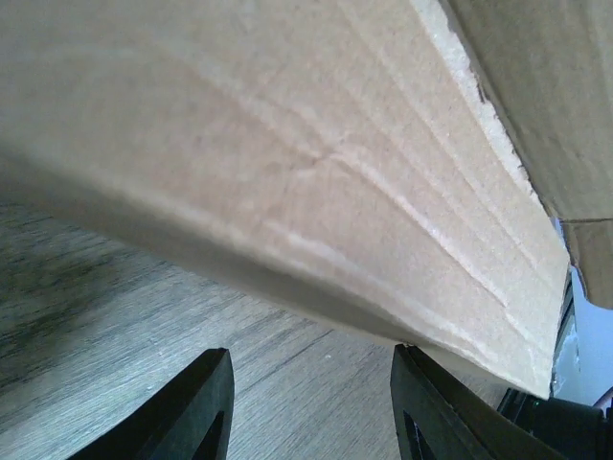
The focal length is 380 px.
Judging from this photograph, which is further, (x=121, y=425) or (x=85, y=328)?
(x=85, y=328)

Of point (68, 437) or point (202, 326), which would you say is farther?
point (202, 326)

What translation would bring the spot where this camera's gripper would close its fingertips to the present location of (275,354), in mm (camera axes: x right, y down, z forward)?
(-15, 16, 64)

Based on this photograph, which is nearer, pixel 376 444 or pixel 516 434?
pixel 516 434

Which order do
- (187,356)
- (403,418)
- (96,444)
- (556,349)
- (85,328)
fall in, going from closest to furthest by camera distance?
1. (96,444)
2. (403,418)
3. (85,328)
4. (187,356)
5. (556,349)

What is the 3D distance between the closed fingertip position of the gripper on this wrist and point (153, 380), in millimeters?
60

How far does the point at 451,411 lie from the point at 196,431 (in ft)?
0.149

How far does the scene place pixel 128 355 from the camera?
116 mm

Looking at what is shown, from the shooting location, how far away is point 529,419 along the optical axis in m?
0.357

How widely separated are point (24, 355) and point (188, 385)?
0.191 ft

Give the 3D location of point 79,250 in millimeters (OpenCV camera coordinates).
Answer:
(-67, 5, 107)

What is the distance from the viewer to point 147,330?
121 mm

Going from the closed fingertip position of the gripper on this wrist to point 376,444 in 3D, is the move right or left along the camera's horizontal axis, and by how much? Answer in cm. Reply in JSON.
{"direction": "right", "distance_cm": 3.7}

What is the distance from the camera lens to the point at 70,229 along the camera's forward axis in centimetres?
10.6

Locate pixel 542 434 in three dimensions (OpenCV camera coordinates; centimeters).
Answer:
(21.7, 18.8, 34.6)

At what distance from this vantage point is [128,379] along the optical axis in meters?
0.116

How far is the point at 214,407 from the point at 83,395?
2.11 inches

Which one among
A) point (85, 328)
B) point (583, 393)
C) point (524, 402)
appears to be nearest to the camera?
point (85, 328)

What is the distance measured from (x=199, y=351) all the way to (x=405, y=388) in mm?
79

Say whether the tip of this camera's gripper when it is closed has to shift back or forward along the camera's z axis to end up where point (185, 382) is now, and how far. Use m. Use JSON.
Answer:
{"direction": "back", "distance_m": 0.023}

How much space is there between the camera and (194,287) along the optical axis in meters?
0.133

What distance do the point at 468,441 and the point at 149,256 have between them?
0.104 metres

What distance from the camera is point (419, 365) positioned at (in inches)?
3.10

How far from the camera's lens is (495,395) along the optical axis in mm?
346

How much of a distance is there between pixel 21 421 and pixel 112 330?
0.030 metres

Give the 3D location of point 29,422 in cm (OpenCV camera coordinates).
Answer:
(-7.4, 5.0, 9.8)

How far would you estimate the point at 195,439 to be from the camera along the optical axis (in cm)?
6.9
